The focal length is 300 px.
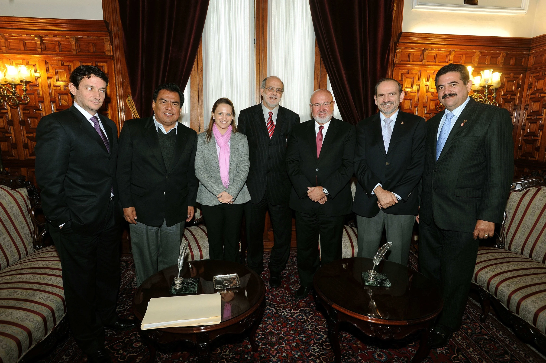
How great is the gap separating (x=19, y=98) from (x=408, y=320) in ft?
14.7

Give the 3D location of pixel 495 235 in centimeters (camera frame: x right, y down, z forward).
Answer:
(221, 54, 295)

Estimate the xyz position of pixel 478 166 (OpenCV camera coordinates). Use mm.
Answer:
(1476, -108, 2137)

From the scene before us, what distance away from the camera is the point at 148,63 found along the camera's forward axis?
139 inches

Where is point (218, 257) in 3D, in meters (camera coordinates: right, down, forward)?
(-0.52, 0.74, 2.88)

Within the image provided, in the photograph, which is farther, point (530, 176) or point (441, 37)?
point (441, 37)

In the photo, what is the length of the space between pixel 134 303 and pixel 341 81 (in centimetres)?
334

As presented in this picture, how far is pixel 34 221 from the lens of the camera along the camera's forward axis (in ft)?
9.17

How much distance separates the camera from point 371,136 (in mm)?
2582

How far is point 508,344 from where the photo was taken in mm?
2291

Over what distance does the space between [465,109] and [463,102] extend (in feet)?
0.23

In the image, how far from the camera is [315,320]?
2559mm

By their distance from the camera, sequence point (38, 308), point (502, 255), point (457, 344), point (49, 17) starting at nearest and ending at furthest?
1. point (38, 308)
2. point (457, 344)
3. point (502, 255)
4. point (49, 17)

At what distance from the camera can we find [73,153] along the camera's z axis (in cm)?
192

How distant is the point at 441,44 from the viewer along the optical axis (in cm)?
389

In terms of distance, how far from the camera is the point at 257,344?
7.45ft

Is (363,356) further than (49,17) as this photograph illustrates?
No

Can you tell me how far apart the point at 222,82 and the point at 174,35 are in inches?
29.8

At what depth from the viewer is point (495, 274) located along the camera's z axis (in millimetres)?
2416

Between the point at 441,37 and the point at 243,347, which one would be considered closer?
the point at 243,347

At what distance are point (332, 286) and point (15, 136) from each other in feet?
13.4

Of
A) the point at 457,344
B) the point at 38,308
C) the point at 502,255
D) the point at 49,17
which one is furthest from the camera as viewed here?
the point at 49,17

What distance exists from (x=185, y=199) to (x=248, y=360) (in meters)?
1.35
